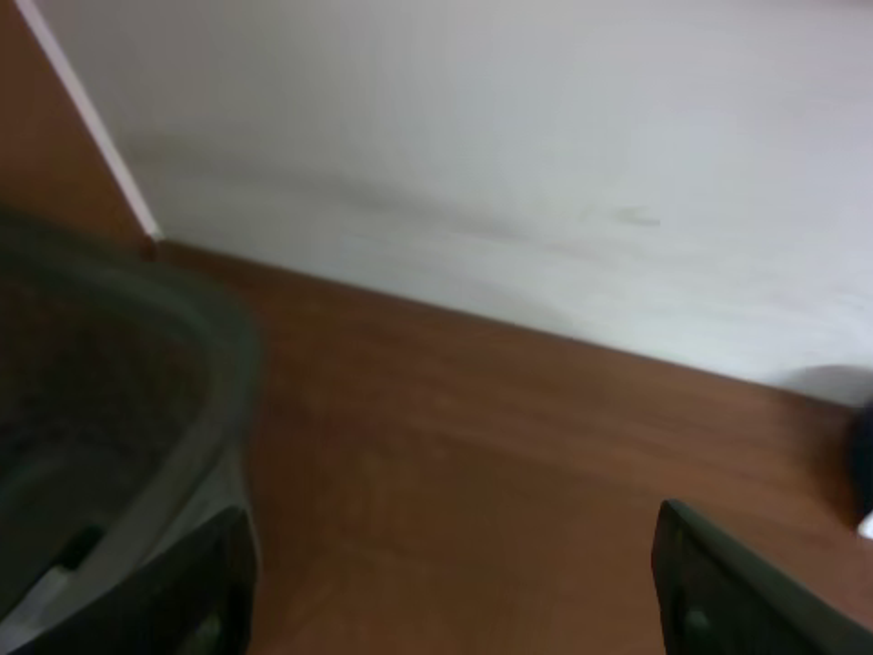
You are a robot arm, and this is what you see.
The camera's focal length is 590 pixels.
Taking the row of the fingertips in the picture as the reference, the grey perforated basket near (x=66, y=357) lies above it.
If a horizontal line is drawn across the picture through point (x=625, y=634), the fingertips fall above it.
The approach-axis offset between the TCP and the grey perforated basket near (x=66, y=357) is 264 mm.
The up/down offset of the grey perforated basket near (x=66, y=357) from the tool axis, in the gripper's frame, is 113 mm down.
